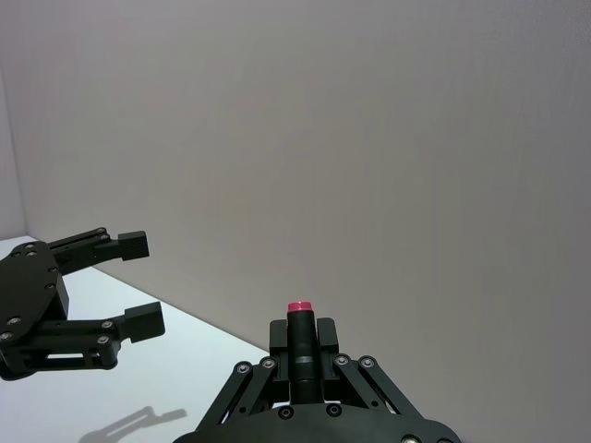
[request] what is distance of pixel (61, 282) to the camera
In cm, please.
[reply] 21.2
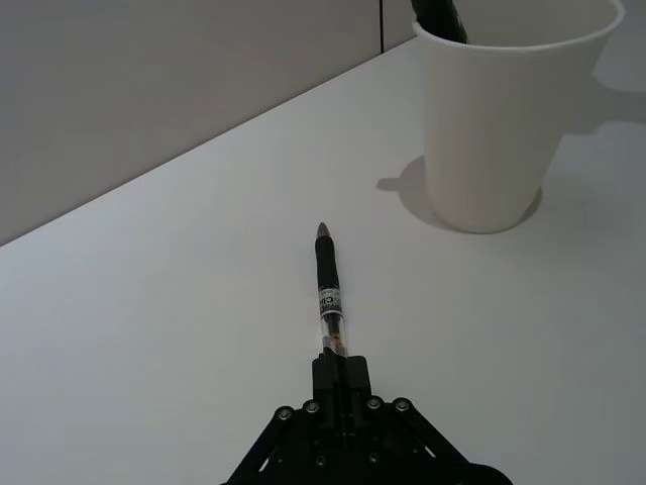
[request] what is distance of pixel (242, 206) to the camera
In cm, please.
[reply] 29.7
